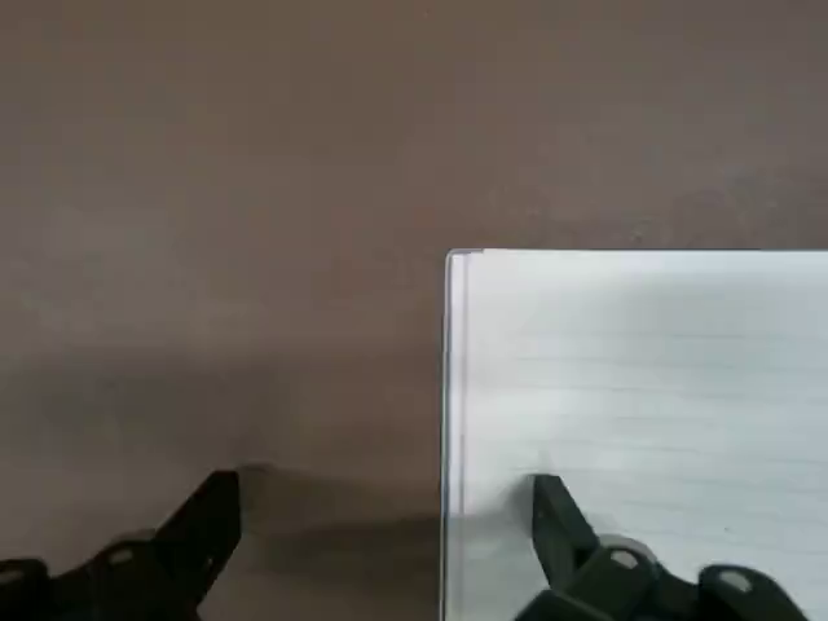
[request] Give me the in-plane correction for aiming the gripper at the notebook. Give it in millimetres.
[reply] 77 to the right / 34 up
